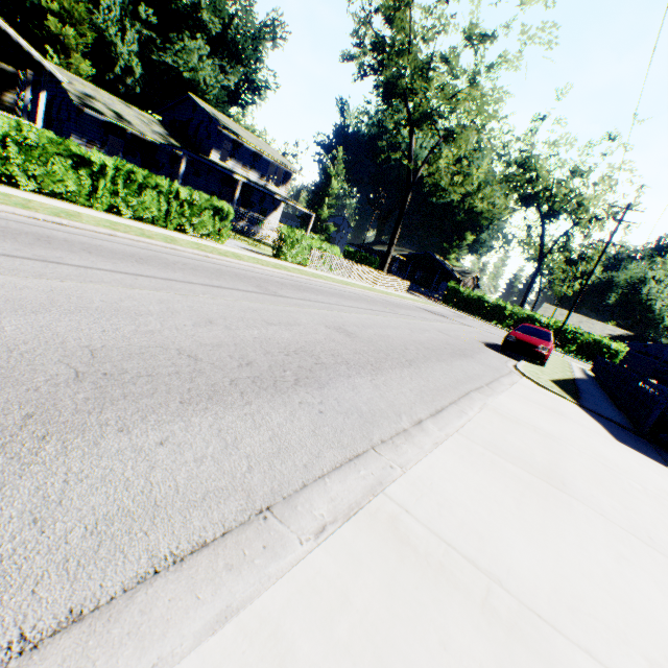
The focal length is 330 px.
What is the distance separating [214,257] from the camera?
11.0m

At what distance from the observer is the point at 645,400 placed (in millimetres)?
9555

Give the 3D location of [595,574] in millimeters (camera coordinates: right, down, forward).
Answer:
(1992, 1833, 2545)

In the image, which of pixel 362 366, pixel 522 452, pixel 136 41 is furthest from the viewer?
pixel 136 41

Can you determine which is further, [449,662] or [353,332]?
[353,332]

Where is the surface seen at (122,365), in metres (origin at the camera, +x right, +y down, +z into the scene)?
(-1.90, 0.29, 3.01)

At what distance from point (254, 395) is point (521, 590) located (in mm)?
2566

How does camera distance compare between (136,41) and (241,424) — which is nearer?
(241,424)

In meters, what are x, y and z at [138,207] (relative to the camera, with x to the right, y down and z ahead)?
(-6.90, -4.47, 11.78)

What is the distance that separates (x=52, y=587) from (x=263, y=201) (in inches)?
1542

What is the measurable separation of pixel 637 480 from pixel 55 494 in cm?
704

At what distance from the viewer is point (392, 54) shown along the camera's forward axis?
80.7 ft

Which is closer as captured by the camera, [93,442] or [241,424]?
[93,442]

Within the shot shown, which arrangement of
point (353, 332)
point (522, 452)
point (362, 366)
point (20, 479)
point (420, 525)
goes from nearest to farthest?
point (20, 479)
point (420, 525)
point (522, 452)
point (362, 366)
point (353, 332)

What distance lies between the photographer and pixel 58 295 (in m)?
3.92

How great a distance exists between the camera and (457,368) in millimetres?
8172

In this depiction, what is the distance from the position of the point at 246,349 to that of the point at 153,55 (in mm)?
52594

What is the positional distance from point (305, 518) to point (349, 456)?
2.84 feet

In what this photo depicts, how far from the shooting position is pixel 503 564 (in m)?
2.33

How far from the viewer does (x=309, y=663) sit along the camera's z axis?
54.4 inches

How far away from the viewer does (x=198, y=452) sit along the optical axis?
2.32 metres

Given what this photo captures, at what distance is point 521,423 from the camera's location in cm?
562

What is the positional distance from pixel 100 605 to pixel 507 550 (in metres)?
2.55
